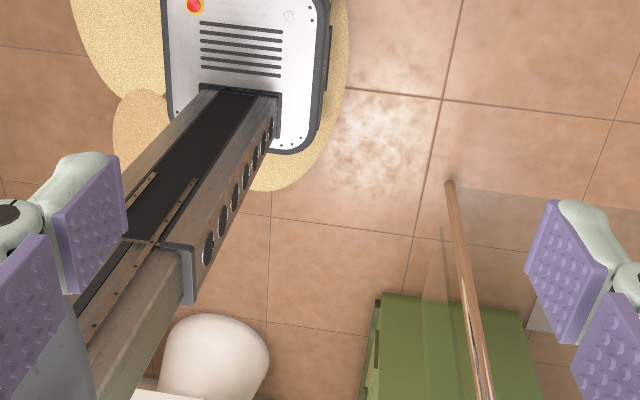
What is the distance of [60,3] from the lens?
1.60 metres

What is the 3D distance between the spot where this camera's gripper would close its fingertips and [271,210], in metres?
1.75

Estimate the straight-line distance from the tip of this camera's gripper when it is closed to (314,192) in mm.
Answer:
1682

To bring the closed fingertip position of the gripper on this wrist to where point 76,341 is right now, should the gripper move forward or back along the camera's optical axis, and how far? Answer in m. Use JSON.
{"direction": "forward", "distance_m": 0.290}

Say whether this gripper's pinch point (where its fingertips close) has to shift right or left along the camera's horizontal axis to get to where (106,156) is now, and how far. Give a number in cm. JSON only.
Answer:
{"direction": "left", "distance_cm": 5.5}

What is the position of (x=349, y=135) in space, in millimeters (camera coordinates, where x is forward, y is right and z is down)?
(1700, 93, -204)

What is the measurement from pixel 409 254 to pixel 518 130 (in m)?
0.56

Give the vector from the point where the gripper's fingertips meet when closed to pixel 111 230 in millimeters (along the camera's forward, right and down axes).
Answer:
(-5, -55, 5)

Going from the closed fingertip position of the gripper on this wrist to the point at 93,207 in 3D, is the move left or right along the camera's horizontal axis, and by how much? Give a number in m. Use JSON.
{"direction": "left", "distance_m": 0.054}

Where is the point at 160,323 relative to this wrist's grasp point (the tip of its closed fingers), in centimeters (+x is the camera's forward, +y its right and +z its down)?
(61.7, -22.7, 17.1)

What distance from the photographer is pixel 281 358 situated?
2246 millimetres

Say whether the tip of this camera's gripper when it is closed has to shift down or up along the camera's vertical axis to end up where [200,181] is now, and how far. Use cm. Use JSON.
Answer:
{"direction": "up", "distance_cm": 3.7}

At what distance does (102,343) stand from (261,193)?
1219 millimetres

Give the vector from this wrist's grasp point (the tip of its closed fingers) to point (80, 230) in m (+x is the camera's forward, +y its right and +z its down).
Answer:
(-0.023, -0.054, 0.004)

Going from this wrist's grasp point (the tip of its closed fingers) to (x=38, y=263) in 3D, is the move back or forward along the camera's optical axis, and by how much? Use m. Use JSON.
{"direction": "back", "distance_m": 0.039}

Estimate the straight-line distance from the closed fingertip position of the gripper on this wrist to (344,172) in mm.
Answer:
1633

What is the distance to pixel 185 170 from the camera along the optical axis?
3.340 ft

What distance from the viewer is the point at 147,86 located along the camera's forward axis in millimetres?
1696

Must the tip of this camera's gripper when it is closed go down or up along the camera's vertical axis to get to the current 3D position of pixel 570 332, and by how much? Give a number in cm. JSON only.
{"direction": "down", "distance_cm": 2.6}

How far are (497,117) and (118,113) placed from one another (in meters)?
1.20
